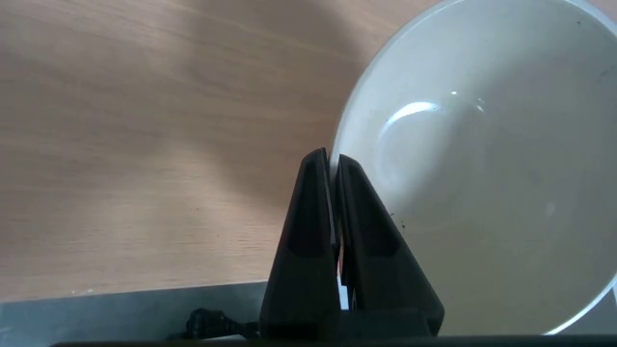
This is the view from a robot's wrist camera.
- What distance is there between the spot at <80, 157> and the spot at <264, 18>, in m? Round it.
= 0.12
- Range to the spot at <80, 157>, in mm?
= 125
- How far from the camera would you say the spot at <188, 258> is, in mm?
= 140
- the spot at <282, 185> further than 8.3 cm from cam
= yes
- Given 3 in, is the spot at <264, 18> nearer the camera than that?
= no
